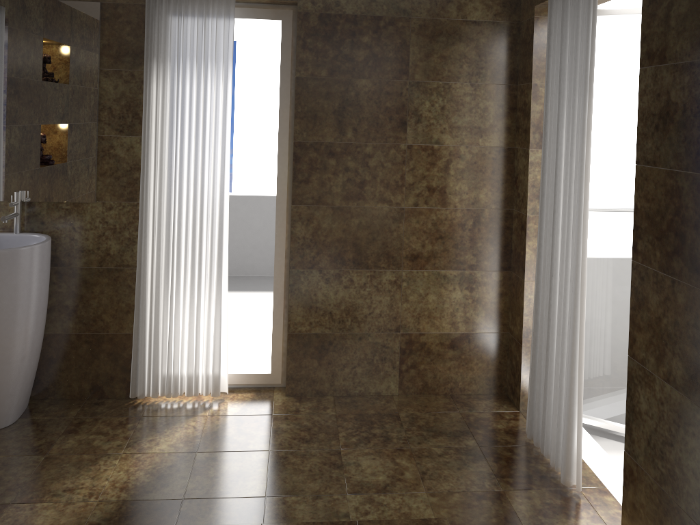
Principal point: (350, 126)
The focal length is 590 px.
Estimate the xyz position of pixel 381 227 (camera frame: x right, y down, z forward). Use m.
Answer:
(0.18, 0.57, 3.33)

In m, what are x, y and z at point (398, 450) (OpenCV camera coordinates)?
(0.23, 1.53, 2.80)

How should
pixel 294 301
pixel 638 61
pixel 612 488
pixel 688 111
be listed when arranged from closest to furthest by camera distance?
pixel 688 111
pixel 612 488
pixel 638 61
pixel 294 301

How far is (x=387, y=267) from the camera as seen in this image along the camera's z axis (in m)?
3.34

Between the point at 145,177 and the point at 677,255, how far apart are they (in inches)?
98.2

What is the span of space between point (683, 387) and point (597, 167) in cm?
138

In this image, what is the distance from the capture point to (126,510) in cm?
231

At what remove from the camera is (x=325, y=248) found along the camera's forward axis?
3301 millimetres

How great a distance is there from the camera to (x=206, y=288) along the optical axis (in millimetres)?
3230

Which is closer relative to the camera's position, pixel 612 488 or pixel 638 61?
pixel 612 488

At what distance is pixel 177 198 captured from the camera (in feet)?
10.5

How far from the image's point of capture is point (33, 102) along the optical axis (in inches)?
123

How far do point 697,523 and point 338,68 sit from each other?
2417mm

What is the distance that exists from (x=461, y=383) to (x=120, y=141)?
235 centimetres

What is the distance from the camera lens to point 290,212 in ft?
11.2

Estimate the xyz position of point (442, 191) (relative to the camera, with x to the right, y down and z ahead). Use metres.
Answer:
(0.53, 0.37, 3.36)

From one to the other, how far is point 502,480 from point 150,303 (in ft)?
6.33

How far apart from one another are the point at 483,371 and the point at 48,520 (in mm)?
2234

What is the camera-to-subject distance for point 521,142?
3.30 meters

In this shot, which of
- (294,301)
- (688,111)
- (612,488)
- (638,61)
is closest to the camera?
(688,111)

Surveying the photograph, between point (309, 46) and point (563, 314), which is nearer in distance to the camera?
point (563, 314)

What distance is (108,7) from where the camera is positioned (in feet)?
10.4

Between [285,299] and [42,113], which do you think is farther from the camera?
[285,299]
